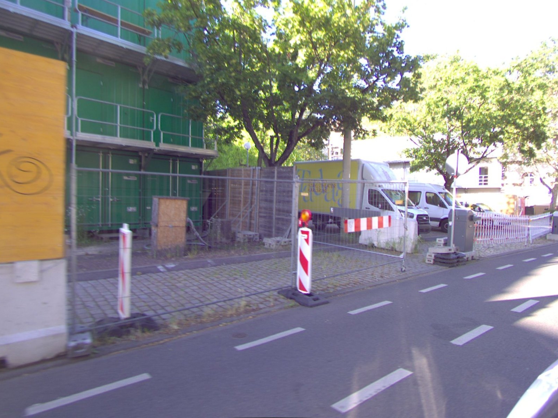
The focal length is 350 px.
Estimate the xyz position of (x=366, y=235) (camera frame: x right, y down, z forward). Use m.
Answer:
(3.09, 0.91, 12.31)

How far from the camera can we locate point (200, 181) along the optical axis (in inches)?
539

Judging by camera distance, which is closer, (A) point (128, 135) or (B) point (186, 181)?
(A) point (128, 135)

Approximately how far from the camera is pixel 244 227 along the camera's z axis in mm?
12996

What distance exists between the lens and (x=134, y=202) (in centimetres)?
1189

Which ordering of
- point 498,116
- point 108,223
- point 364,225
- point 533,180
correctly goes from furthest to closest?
point 533,180
point 498,116
point 108,223
point 364,225

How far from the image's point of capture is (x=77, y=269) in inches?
273

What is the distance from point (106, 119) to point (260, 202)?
5.68 meters

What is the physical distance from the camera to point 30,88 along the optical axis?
3.42m

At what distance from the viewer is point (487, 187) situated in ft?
113

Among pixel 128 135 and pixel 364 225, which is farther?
pixel 128 135

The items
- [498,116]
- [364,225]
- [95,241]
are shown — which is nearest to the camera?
[364,225]

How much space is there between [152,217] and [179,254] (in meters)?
1.15

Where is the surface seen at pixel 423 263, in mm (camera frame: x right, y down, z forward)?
(3802, 1391, 9222)

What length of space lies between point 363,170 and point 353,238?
3721 mm

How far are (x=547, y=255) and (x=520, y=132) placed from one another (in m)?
11.2

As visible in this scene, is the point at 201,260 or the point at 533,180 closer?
the point at 201,260

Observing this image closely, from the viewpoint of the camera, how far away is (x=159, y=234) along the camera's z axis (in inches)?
338

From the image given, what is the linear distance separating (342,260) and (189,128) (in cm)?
687

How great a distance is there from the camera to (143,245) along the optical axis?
1008 centimetres

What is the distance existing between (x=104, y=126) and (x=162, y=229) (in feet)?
15.6

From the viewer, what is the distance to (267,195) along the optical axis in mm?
11918

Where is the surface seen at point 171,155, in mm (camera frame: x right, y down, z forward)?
(-4017, -1933, 12818)
